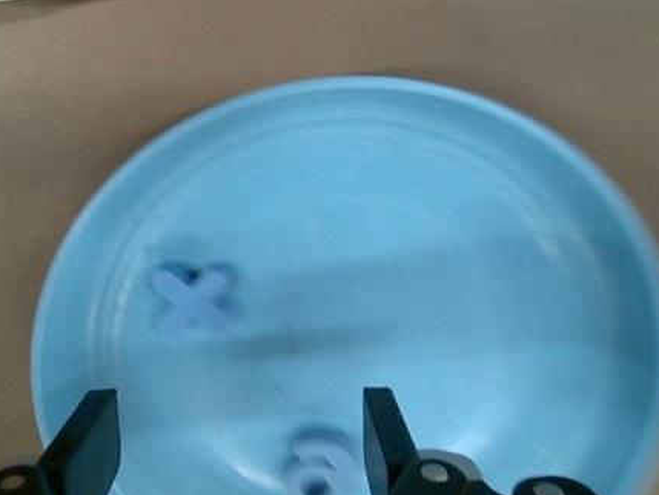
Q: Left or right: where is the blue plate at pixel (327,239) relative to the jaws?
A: right
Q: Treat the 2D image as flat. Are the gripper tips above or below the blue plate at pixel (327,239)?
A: below
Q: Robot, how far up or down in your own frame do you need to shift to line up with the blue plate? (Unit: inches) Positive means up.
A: 1.7
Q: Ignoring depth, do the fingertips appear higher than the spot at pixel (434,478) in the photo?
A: yes
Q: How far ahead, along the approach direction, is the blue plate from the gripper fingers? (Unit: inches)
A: 1.4
